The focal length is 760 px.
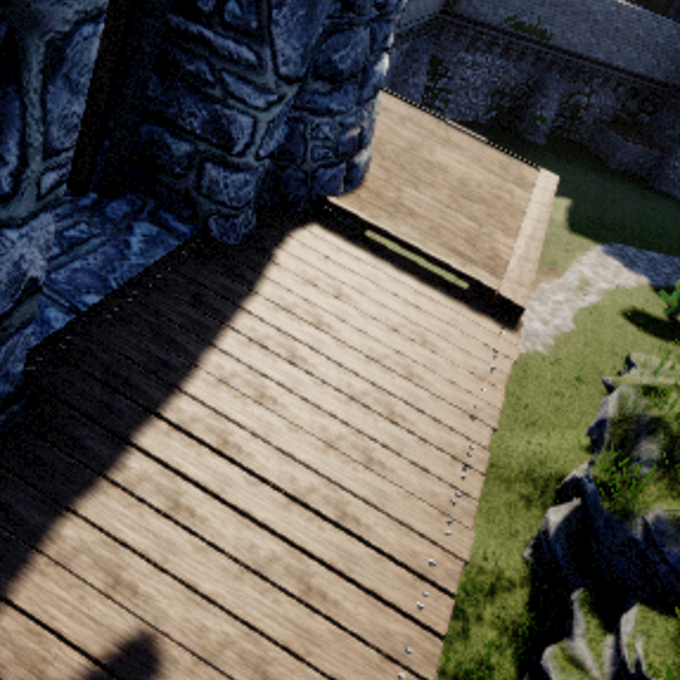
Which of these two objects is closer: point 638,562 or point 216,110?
point 216,110

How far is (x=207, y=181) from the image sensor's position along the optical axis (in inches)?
251

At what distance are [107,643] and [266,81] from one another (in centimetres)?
429

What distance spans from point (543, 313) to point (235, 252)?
17591 millimetres

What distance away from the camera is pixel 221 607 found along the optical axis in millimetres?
3715

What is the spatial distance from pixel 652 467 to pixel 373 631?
8.56 meters

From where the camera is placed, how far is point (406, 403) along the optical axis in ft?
19.4

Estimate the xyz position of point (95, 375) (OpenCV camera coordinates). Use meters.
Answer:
(-1.56, 0.23, 4.62)

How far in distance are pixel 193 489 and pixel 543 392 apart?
15843mm

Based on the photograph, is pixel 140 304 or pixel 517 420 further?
pixel 517 420

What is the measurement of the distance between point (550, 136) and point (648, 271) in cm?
1463

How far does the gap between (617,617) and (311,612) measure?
26.9ft

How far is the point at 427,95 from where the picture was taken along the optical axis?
122ft

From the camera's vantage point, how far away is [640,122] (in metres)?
44.7

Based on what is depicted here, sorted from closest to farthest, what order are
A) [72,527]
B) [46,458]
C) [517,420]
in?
[72,527] → [46,458] → [517,420]

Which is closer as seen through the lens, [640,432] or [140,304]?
[140,304]

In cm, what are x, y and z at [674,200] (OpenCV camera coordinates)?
(1641, -694, 4170)

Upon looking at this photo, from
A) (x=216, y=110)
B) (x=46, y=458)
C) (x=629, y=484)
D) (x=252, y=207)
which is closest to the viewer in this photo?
(x=46, y=458)

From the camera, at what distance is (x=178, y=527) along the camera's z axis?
13.0ft

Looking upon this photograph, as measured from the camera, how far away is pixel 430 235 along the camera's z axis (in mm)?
8337

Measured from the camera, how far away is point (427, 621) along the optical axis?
4255 mm

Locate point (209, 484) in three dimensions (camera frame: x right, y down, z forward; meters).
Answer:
(-0.78, 0.85, 4.32)

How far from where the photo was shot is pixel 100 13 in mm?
2958
